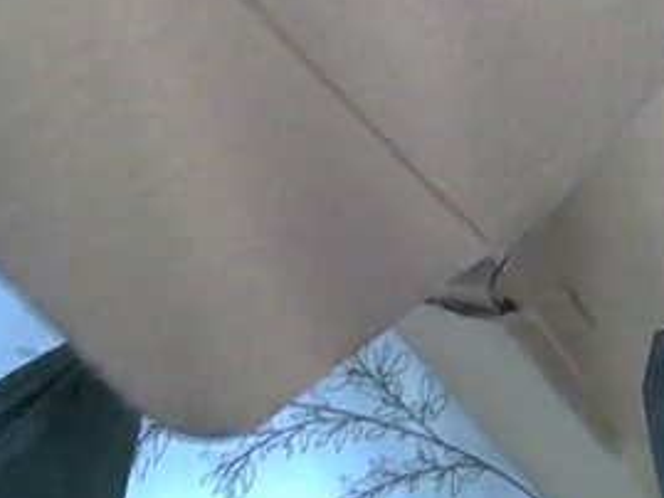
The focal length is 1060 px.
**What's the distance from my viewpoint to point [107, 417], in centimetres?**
14

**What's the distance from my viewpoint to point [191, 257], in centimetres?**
12

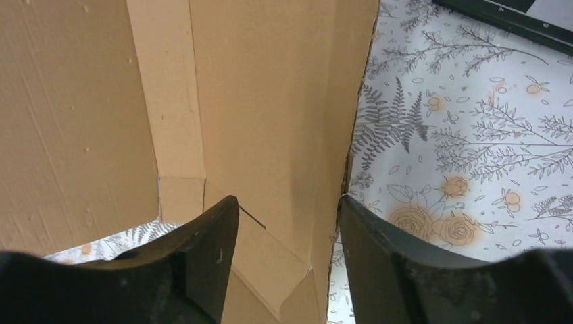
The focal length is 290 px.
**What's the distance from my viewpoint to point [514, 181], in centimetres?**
25

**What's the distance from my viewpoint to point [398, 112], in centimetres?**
29

